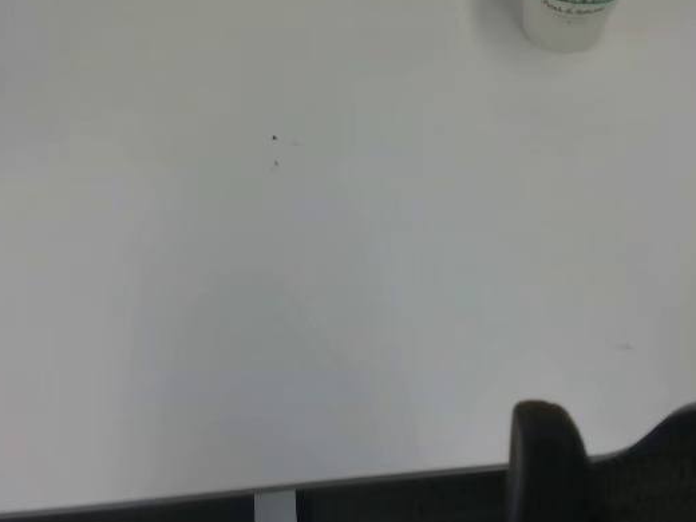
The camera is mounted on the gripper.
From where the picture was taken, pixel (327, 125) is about 57.2 centimetres away.
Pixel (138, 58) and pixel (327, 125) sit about 15.0 centimetres from each other.
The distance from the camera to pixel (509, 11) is 60.9 centimetres.
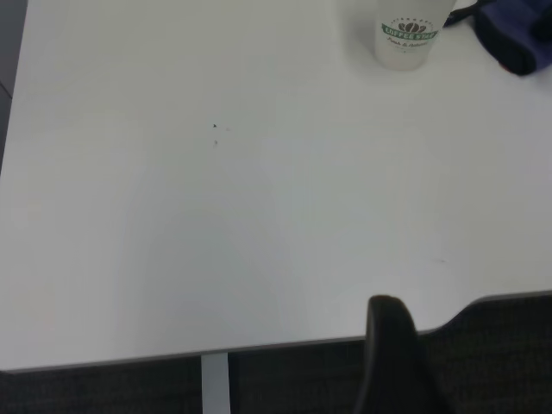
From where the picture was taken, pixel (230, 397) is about 130.7 centimetres away.
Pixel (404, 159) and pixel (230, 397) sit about 95.1 centimetres from each other.
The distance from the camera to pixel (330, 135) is 55.8 centimetres.
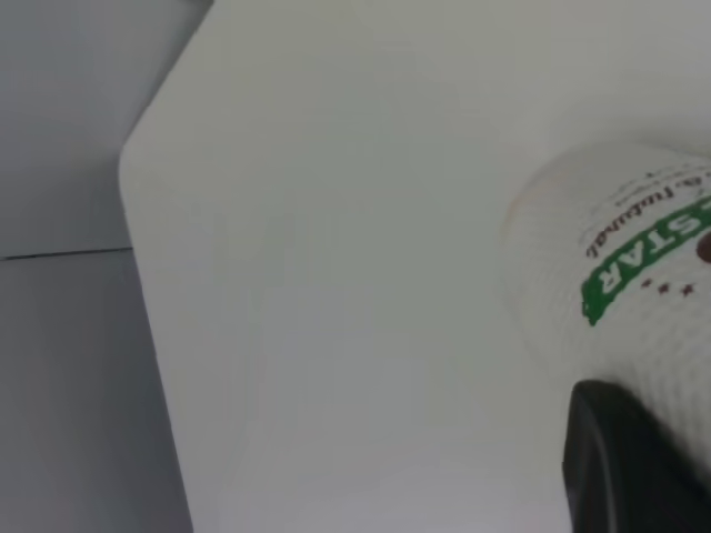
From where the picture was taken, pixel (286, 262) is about 38.5 centimetres away.
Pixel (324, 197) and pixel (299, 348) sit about 9.0 centimetres from each other.
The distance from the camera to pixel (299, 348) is 38.4 centimetres.
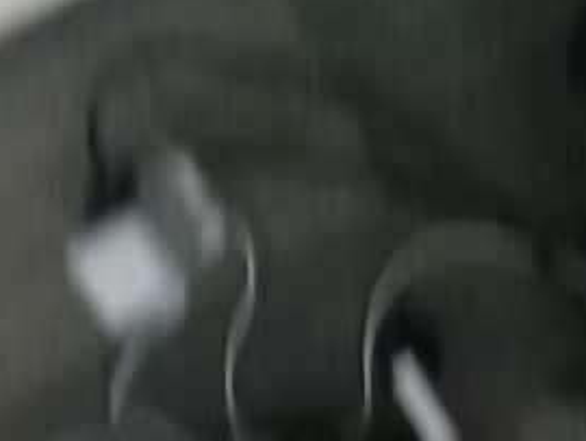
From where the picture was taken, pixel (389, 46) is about 88.0 centimetres away.
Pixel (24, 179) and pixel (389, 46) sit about 26.8 centimetres from each other.
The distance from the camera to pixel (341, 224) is 93.8 centimetres.
